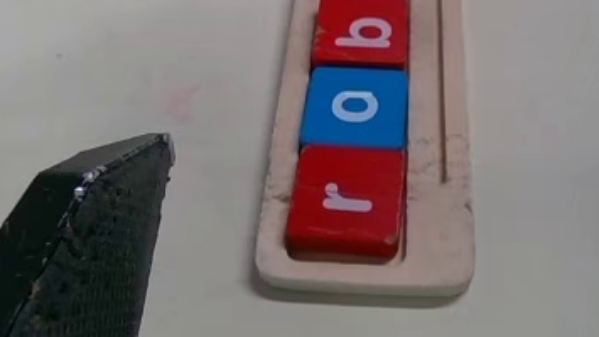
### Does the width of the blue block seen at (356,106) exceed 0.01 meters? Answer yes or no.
Yes.

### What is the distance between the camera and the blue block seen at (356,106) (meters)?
Around 0.203 meters.

